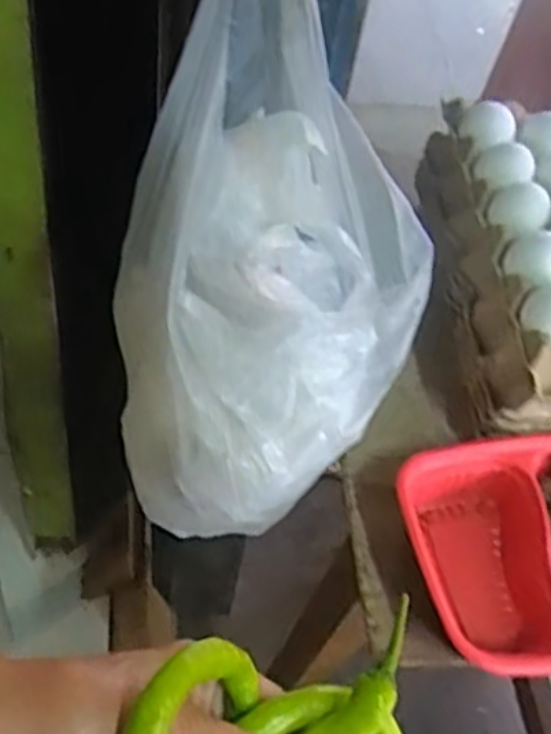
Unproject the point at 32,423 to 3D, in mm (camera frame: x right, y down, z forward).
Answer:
(-311, 72, 1065)

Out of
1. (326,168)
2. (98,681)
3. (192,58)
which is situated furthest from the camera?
(326,168)

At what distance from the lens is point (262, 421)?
0.520 meters

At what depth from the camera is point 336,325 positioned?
0.520 m

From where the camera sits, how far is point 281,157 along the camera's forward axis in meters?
0.554

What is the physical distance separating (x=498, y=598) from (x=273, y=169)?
31.3cm

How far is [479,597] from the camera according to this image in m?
0.547

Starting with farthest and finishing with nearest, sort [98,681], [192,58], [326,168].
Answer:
[326,168] > [192,58] > [98,681]

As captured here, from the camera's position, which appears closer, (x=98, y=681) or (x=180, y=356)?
(x=98, y=681)

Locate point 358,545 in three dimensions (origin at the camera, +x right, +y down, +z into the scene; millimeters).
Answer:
(54, 117, 562)

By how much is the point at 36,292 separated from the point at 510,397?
52.9 centimetres

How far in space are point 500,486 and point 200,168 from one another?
29.3 cm

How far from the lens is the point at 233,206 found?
0.537 meters

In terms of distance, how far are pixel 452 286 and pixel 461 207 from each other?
69 mm

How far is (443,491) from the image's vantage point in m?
0.572

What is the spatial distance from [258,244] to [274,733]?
244 mm

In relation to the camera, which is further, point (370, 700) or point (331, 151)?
point (331, 151)

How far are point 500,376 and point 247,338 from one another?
0.198 m

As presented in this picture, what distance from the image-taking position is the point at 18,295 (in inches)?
35.13

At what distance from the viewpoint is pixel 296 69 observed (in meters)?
0.552

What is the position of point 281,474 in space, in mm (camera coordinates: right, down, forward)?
(3, 66, 523)

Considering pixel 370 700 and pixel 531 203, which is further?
pixel 531 203

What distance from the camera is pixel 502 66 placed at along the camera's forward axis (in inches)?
67.60
